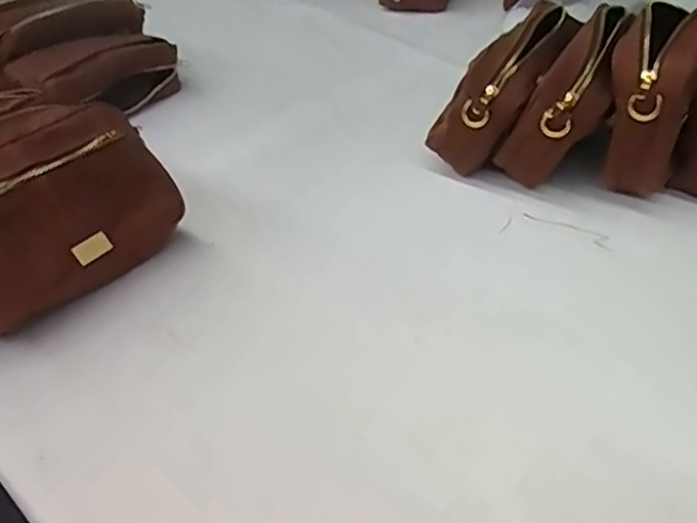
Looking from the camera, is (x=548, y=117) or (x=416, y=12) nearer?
(x=548, y=117)

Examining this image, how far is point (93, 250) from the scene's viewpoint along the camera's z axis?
0.496 meters

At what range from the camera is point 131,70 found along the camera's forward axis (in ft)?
2.659

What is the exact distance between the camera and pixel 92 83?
79.0cm

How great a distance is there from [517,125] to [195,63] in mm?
535

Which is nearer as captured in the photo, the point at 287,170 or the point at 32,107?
the point at 32,107

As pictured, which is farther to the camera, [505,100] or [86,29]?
[86,29]

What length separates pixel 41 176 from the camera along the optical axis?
47.8 cm

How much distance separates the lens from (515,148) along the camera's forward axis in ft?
1.887

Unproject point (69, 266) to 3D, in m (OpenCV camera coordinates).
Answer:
(-0.208, 0.004, 0.488)

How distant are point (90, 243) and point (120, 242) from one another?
2.6 cm

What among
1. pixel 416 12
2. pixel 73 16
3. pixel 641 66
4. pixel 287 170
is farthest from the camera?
pixel 416 12

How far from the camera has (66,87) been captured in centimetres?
77.1

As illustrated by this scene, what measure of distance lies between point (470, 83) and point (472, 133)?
4.4 centimetres

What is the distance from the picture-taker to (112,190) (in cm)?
50.1

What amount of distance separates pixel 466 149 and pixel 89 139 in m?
0.322

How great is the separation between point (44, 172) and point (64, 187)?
0.076ft

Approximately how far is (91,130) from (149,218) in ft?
0.268

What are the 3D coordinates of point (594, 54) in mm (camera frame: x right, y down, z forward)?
(198, -166, 529)

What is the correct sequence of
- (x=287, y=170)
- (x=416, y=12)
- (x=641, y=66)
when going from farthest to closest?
(x=416, y=12), (x=287, y=170), (x=641, y=66)

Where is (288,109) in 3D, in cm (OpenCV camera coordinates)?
(-6.8, -17.3, 74.5)

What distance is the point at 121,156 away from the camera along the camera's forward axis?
51.3cm

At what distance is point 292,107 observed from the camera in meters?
0.748
